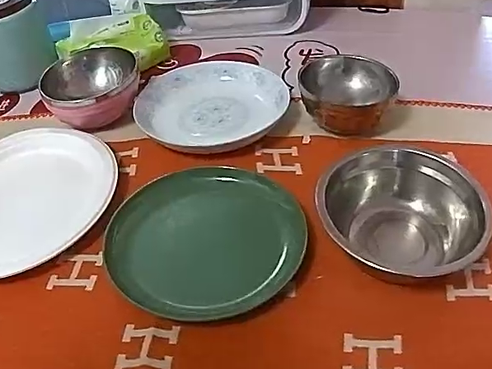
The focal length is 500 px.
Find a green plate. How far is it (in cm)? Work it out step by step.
Position in the image: (207, 243)
Endpoints: (103, 245), (307, 245)
Size in pixels = 307 − 103 = 204 px
Actual size ≈ 17.7 cm
Depth = focal length × actual size ÷ size in pixels = 500 × 17.7 ÷ 204 = 43.4 cm
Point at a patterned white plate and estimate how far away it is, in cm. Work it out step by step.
Position in the image: (211, 105)
Endpoints: (134, 107), (288, 107)
Size in pixels = 288 − 134 = 154 px
Actual size ≈ 17.7 cm
Depth = focal length × actual size ÷ size in pixels = 500 × 17.7 ÷ 154 = 57.5 cm
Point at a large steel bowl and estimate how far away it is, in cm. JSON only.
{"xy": [405, 212], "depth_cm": 43.7}
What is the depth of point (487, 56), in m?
0.625
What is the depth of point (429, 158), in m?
0.419
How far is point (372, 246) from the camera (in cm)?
42.2
